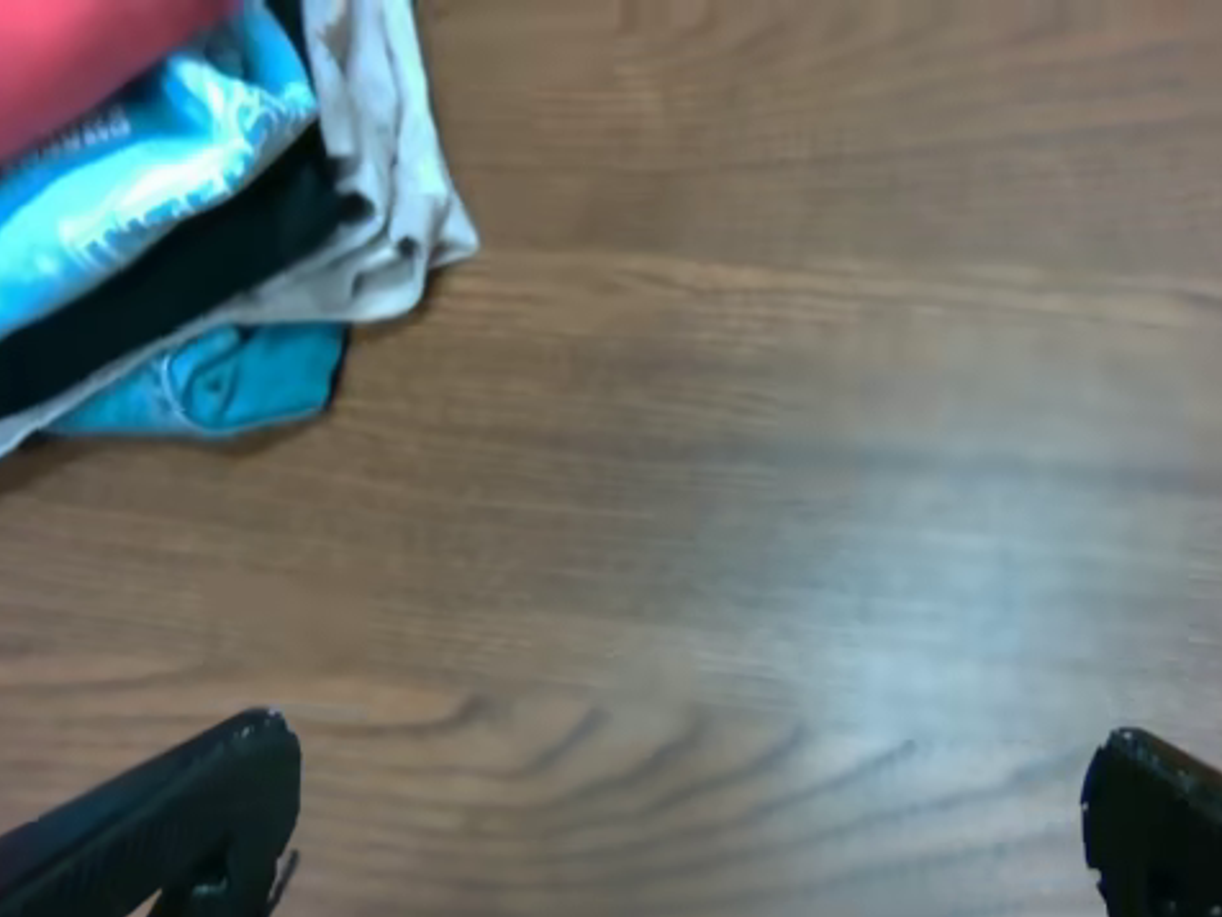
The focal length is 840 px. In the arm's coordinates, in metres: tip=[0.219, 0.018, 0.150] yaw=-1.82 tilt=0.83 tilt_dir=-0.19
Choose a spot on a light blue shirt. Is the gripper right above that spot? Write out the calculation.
Light blue shirt: at (134, 155)
Going straight down, the gripper lands at: (726, 780)
Error right in the image ~ -0.150 m
Error up in the image ~ 0.149 m
Image right, in the arm's axes = (cos(yaw), sin(yaw)) = (cos(-1.82), sin(-1.82)) = (-0.247, -0.969)
Image up, in the arm's axes = (-sin(yaw), cos(yaw)) = (0.969, -0.247)
Move = error right * image right + error up * image up = -0.150 * (-0.247, -0.969) + 0.149 * (0.969, -0.247) = (0.181, 0.109) m
New position = tip + move = (0.219, 0.018) + (0.181, 0.109) = (0.400, 0.127) m
Length of the move = sqrt(0.181**2 + 0.109**2) = 0.211 m
Lined up (within 0.02 m)? 0.211 >= 0.02, so no
